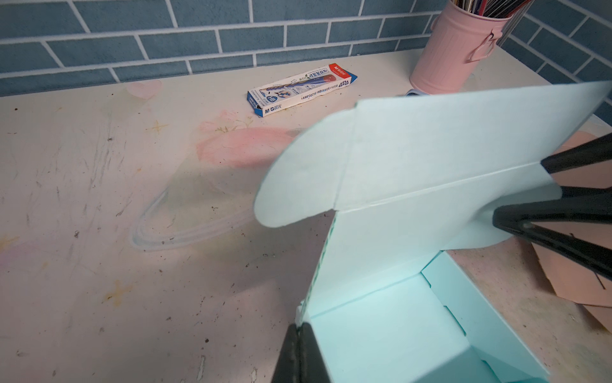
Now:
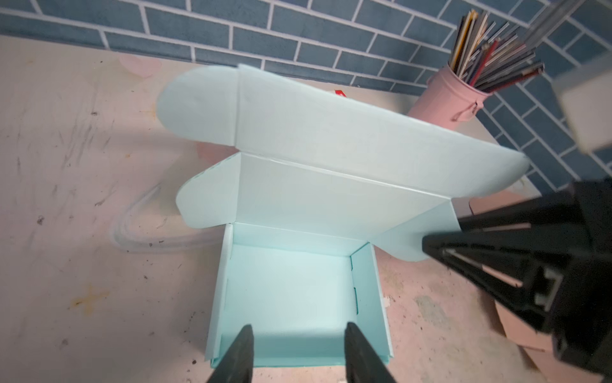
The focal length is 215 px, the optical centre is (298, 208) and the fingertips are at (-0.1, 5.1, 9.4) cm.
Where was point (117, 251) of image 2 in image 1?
[136, 251]
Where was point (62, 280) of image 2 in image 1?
[96, 280]
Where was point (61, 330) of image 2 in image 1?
[98, 320]
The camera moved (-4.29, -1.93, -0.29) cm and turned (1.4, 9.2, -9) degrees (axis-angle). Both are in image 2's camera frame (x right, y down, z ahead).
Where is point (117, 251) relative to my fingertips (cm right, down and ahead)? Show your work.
Same point in image 1: (136, 251)
Lens distortion: small
Without the rotation = (136, 251) rotated by (-1.4, -9.2, 9) degrees = (67, 231)
Shift in x = 67 - 117 = -50 px
Pixels from centre = 67 - 298 = -231 px
Depth = (focal length × move right - pixels from centre × move ahead) / shift = (215 × (-4.29) - (-231) × (-0.29)) / (-50) = (-922.35 - 66.99) / (-50) = -989.34 / (-50) = 19.8 cm
Right of the camera ≈ -16.6 cm
Down from the camera ≈ 3.6 cm
Offset = (right, down, depth) - fingertips = (-16.6, 3.6, 19.8) - (-0.1, 5.1, 9.4) = (-16.5, -1.5, 10.4) cm
Between the fingers? no
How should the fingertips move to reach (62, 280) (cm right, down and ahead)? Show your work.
Same point in image 1: (96, 280)
Lens distortion: small
Without the rotation = (96, 280) rotated by (-1.4, -9.2, 9) degrees = (5, 258)
Shift in x = 5 - 62 = -57 px
Pixels from centre = 5 - 298 = -293 px
Depth = (focal length × move right - pixels from centre × move ahead) / shift = (215 × (-4.29) - (-293) × (-0.29)) / (-57) = (-922.35 - 84.97) / (-57) = -1007.32 / (-57) = 17.7 cm
Right of the camera ≈ -19.5 cm
Down from the camera ≈ 5.4 cm
Offset = (right, down, depth) - fingertips = (-19.5, 5.4, 17.7) - (-0.1, 5.1, 9.4) = (-19.4, 0.3, 8.3) cm
Between the fingers? no
